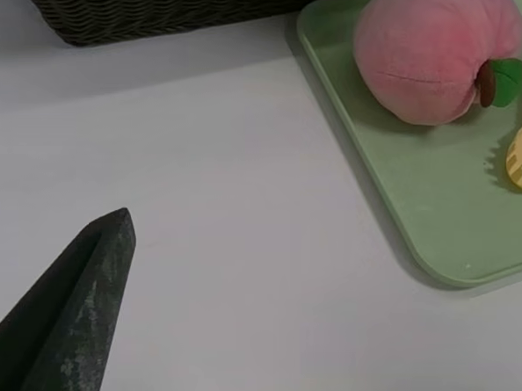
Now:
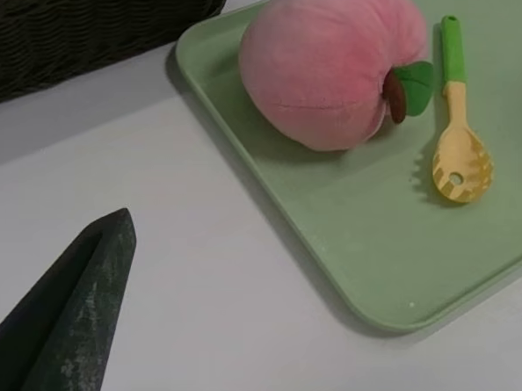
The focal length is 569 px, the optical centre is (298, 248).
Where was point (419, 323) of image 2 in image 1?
[472, 281]
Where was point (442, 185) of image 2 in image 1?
[512, 171]
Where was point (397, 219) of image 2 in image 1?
[467, 193]
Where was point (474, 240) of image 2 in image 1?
out of view
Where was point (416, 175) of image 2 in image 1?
[490, 160]
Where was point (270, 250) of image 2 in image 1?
[352, 198]
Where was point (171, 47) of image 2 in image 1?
[293, 15]
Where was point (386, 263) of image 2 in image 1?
[451, 227]
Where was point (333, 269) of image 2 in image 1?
[404, 223]
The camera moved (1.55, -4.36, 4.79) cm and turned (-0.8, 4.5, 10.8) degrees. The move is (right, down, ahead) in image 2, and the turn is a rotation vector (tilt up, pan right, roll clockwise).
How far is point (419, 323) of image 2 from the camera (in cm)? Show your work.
In image 1: (472, 281)
Lens distortion: small
Corrected for the turn = (472, 281) rotated by (0.8, -4.5, -10.8) degrees = (427, 244)
Parallax in y = 244 - 323 = -79 px
Pixels from centre = 244 - 248 = -4 px
Depth = (focal length * move down - pixels from centre * move ahead) / parallax = (569 * (-4.36) - (-4) * 4.79) / (-79) = (-2480.84 - (-19.16)) / (-79) = -2461.68 / (-79) = 31.2 cm
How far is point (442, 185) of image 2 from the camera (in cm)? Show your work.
In image 1: (512, 171)
Lens distortion: small
Corrected for the turn = (512, 171) rotated by (0.8, -4.5, -10.8) degrees = (445, 131)
Parallax in y = 131 - 185 = -54 px
Pixels from centre = 131 - 248 = -117 px
Depth = (focal length * move down - pixels from centre * move ahead) / parallax = (569 * (-4.36) - (-117) * 4.79) / (-54) = (-2480.84 - (-560.43)) / (-54) = -1920.41 / (-54) = 35.6 cm
